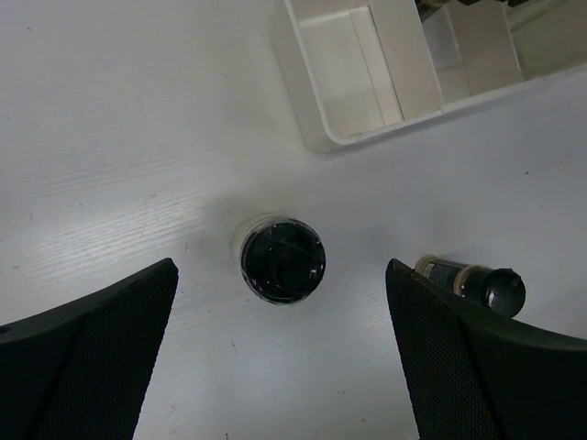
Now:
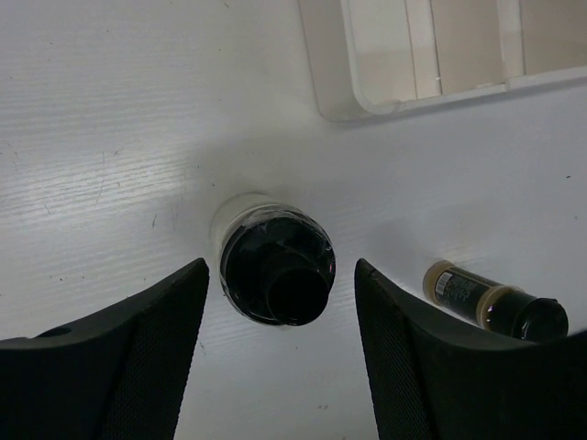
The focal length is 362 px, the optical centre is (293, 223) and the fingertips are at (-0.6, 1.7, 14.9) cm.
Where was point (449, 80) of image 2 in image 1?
[408, 109]
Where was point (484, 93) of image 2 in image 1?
[423, 119]
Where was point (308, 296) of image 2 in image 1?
[305, 272]
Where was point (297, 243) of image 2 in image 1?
[294, 240]
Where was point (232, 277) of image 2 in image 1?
[250, 269]
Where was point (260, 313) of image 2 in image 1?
[275, 294]
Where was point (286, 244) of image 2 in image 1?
[286, 241]
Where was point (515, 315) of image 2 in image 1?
[479, 286]
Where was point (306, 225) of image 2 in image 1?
[300, 227]
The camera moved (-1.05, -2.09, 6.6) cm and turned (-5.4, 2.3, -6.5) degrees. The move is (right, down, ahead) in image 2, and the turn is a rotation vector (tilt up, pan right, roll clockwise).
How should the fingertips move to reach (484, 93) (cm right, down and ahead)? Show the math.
In image 1: (423, 119)
Lens distortion: small
Without the rotation = (423, 119) rotated by (5.4, -2.3, 6.5) degrees = (423, 98)
Parallax in x = 423 - 484 = -61 px
Pixels from centre = 423 - 293 = 130 px
Depth = (focal length * move right - pixels from centre * move ahead) / parallax = (362 * (-1.05) - 130 * 6.6) / (-61) = (-380.1 - 858) / (-61) = -1238.1 / (-61) = 20.3 cm
Right of the camera: about 10.9 cm
Down from the camera: about -7.4 cm
Offset = (right, down, depth) - fingertips = (10.9, -7.4, 20.3) - (-0.6, 1.7, 14.9) = (11.5, -9.1, 5.4) cm
Between the fingers? no
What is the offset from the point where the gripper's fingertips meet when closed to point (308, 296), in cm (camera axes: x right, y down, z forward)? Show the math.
In image 1: (305, 272)
Lens distortion: small
Without the rotation = (305, 272) rotated by (5.4, -2.3, 6.5) degrees = (287, 238)
Parallax in y = 238 - 296 = -58 px
Pixels from centre = 238 - 223 = 15 px
Depth = (focal length * move down - pixels from centre * move ahead) / parallax = (362 * (-2.09) - 15 * 6.6) / (-58) = (-756.58 - 99) / (-58) = -855.58 / (-58) = 14.8 cm
Right of the camera = (x - centre x) * depth / focal length = (308 - 293) * 14.8 / 362 = 0.6 cm
Down from the camera = (y - centre y) * depth / focal length = (296 - 223) * 14.8 / 362 = 3.0 cm
Offset = (right, down, depth) - fingertips = (0.6, 3.0, 14.8) - (-0.6, 1.7, 14.9) = (1.2, 1.3, -0.1) cm
Between the fingers? yes
